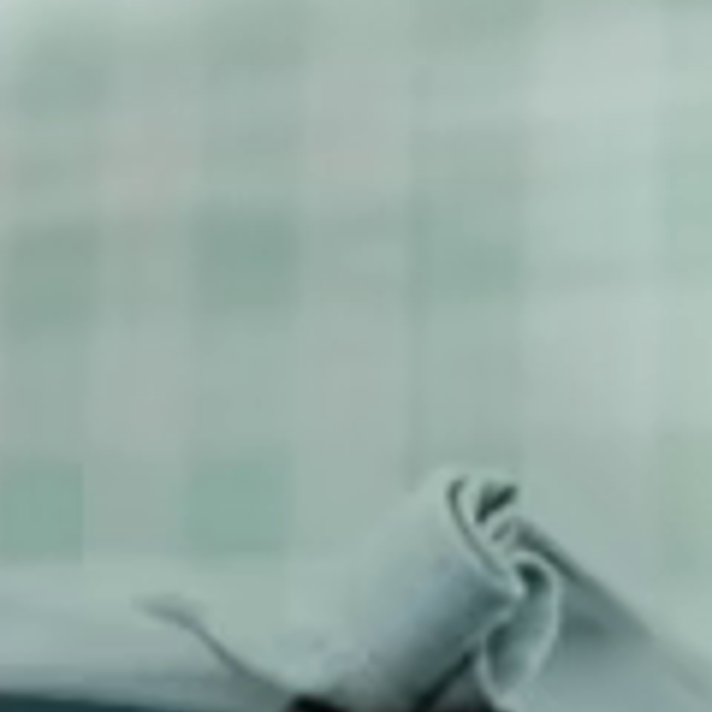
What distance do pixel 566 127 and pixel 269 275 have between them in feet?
0.346

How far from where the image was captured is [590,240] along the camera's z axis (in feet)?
1.294

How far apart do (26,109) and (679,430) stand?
264 mm

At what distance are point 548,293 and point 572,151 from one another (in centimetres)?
4.3

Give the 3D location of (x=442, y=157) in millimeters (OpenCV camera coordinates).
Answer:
(26, -61, 421)

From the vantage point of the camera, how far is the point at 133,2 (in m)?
0.482

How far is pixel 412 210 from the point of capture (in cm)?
42.2

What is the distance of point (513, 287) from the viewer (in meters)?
0.403

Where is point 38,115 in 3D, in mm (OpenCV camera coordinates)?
(-114, -86, 494)

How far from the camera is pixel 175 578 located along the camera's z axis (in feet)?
1.431

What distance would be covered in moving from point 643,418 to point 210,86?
0.616 ft

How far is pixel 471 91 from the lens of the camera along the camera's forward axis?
0.420 meters

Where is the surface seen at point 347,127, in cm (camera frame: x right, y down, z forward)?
(-0.3, -7.3, 43.7)

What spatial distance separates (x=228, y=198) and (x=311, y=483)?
0.332 ft

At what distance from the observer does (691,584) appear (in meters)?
0.368

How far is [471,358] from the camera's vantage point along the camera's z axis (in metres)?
0.405

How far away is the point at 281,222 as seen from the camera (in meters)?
0.443

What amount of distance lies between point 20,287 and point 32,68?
80mm
